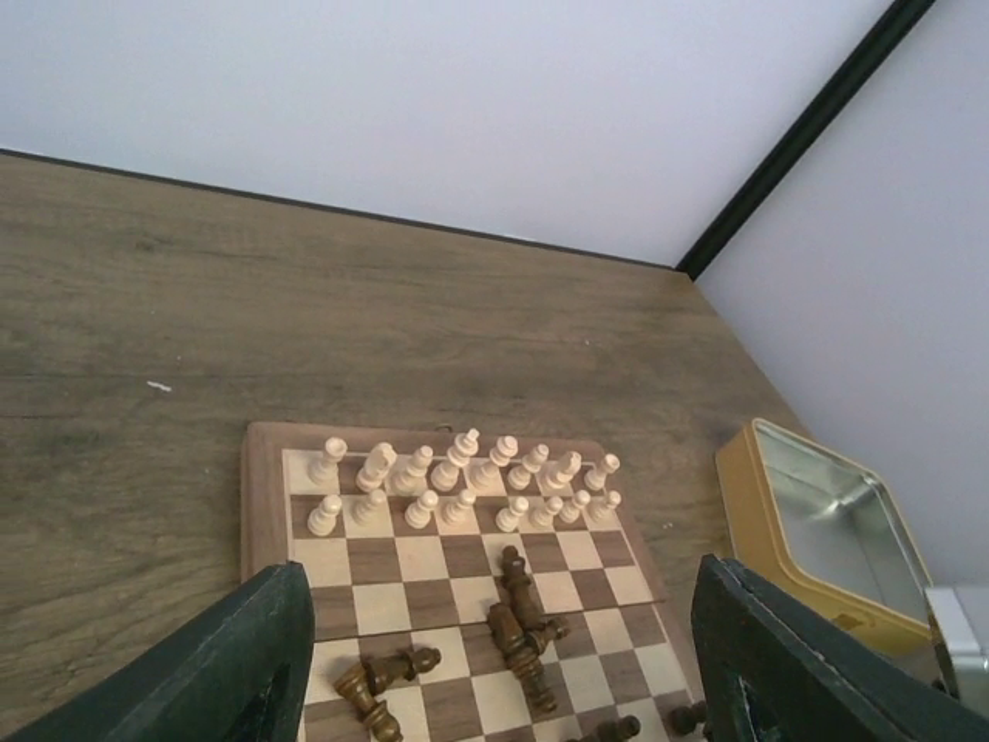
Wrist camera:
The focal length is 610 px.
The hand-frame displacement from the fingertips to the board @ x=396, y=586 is 6.2 cm to the left, 18.9 cm down and 19.8 cm forward.
